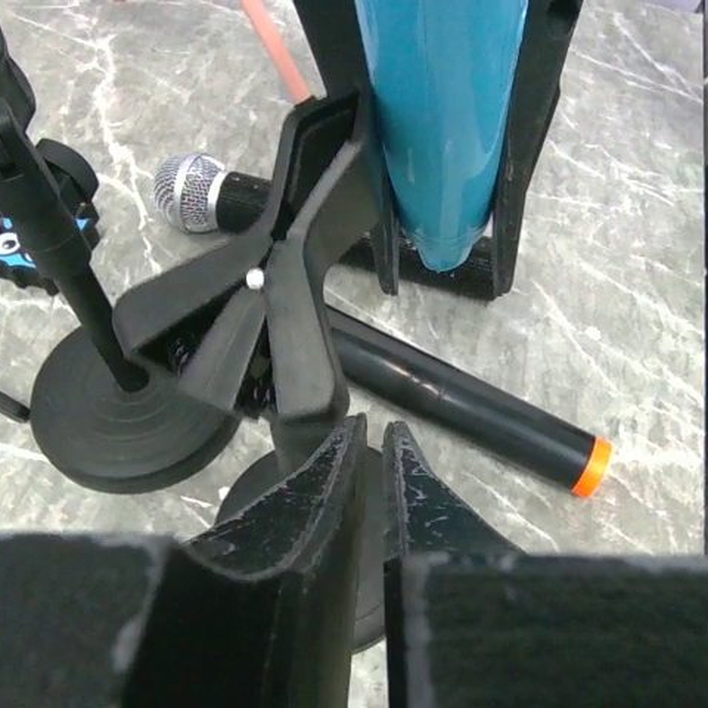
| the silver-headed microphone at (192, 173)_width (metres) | 0.039 |
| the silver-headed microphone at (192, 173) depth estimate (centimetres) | 39.3 |
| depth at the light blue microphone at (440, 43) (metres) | 0.125 |
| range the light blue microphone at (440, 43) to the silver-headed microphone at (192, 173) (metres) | 0.306 |
